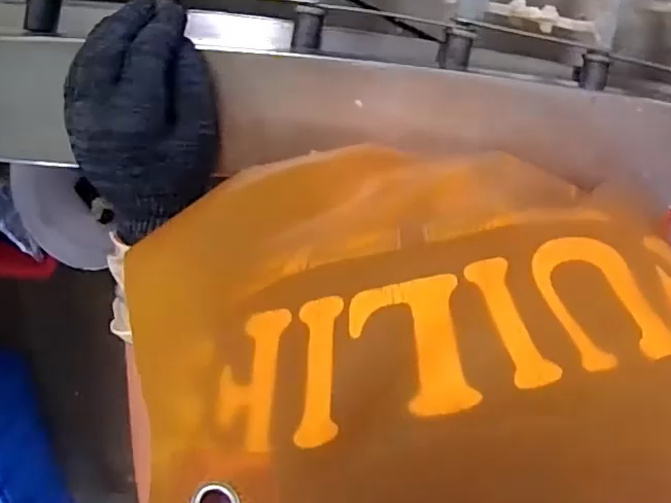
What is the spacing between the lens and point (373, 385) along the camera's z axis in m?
0.204

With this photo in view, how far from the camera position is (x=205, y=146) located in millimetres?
368

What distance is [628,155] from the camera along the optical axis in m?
0.407

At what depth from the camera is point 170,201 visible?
36.1 centimetres

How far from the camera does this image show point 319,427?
0.655 ft

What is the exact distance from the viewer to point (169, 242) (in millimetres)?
301

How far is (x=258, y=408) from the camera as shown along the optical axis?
21.8cm
